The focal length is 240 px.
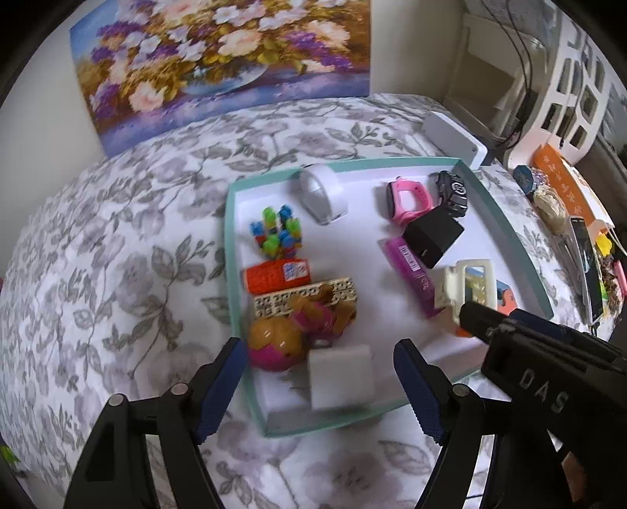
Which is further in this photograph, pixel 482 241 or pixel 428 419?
pixel 482 241

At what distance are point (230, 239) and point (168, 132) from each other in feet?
1.22

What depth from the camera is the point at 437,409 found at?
0.07 metres

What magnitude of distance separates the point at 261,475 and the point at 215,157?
37.0 cm

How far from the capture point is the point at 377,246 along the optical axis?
0.22 meters

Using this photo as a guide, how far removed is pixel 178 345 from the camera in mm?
180

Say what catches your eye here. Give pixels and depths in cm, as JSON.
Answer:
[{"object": "white charger", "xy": [340, 375], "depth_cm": 14.6}, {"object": "shallow green-rimmed tray", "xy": [510, 231], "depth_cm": 20.6}, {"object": "flower-patterned desk", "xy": [129, 235], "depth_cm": 23.5}, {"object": "pink doll toy", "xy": [274, 346], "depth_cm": 14.5}]

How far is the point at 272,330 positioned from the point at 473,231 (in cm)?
23.8

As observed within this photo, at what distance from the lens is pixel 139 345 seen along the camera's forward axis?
0.18 metres

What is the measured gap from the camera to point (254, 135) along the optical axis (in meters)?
0.31

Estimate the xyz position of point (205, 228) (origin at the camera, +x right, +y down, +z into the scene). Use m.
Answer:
(-0.120, -0.050, 0.234)

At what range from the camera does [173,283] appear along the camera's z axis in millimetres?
206

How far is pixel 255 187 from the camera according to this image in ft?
0.77

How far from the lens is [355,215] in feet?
0.78

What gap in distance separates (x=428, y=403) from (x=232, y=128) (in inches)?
16.81

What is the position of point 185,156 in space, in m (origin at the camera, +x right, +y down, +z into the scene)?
(-0.190, -0.173, 0.279)

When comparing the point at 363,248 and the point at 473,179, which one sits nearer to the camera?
the point at 363,248

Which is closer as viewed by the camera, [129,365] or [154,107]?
[129,365]
